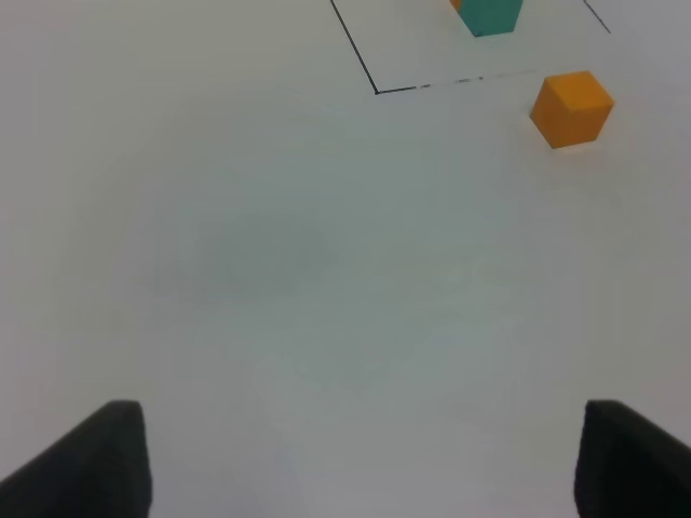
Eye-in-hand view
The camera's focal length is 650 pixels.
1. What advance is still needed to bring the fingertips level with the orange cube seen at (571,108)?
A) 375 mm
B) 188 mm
A) 375 mm
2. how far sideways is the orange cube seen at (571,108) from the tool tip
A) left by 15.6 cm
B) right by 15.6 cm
B) right by 15.6 cm
